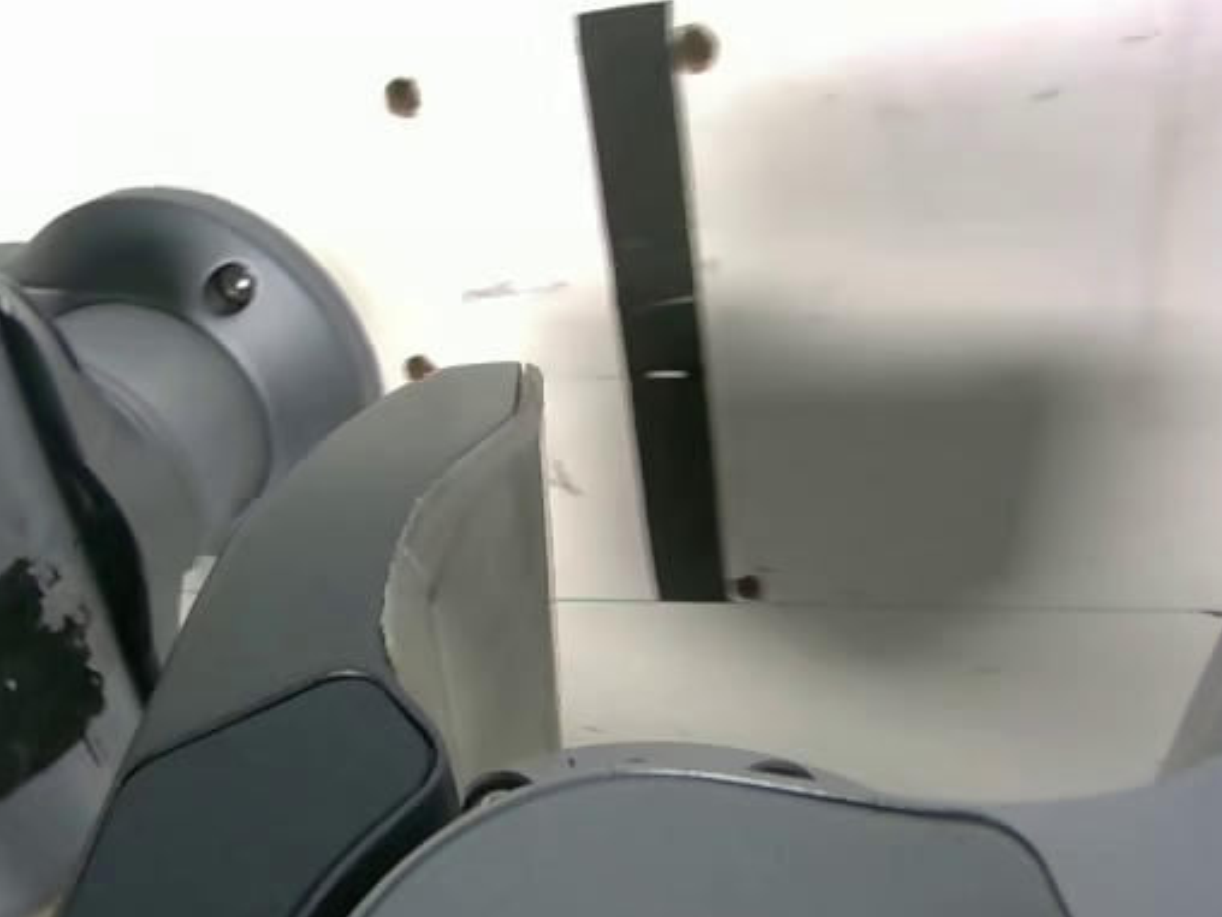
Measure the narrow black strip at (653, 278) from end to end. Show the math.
Real size ≈ 14.9 cm
Opposite edges: (622, 8), (692, 601)
Apparent size = √((692 − 622)² + (601 − 8)²) = 597 px
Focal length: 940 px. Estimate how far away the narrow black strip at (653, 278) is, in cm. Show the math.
Depth = focal length × real size ÷ apparent size = 940 × 14.9 ÷ 597 = 23.5 cm
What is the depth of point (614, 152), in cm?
20.3
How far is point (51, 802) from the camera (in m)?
0.170
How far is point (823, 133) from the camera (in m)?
0.191
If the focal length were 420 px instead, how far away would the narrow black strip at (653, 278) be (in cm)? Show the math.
Depth = focal length × real size ÷ apparent size = 420 × 14.9 ÷ 597 = 10.5 cm
